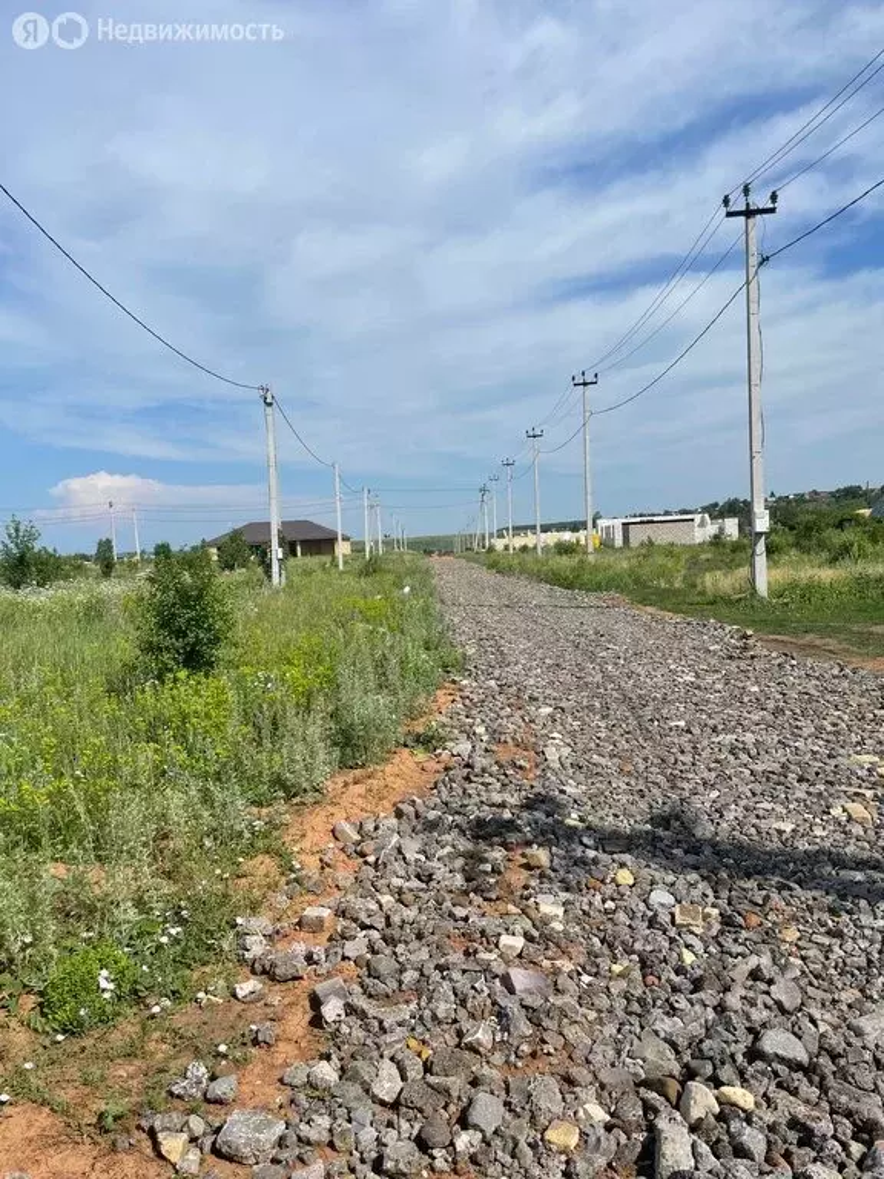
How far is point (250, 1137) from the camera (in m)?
2.809
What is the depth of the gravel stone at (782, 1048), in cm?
315.0
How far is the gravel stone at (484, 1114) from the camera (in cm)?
289.5
